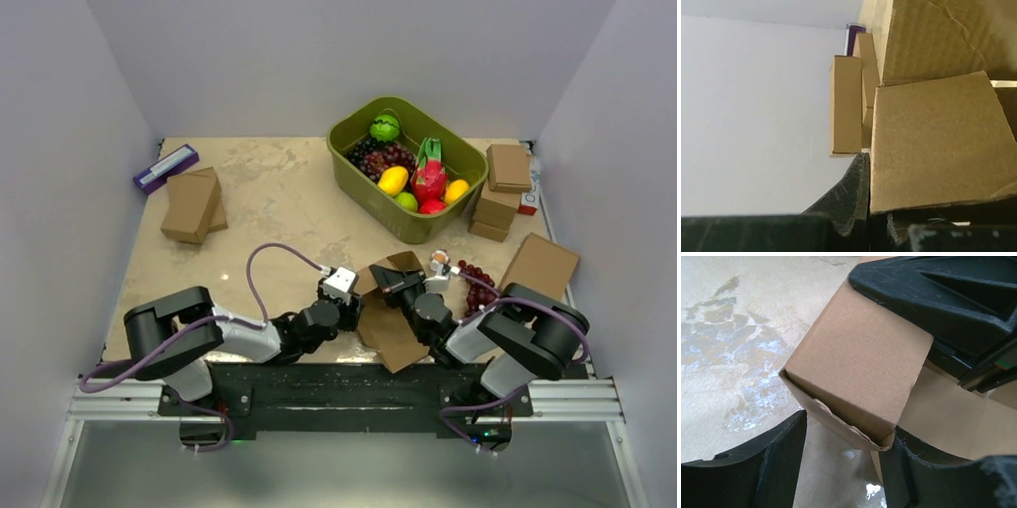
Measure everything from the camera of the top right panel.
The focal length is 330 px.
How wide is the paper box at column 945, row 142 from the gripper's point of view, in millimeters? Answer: 40
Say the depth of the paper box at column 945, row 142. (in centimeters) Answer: 9
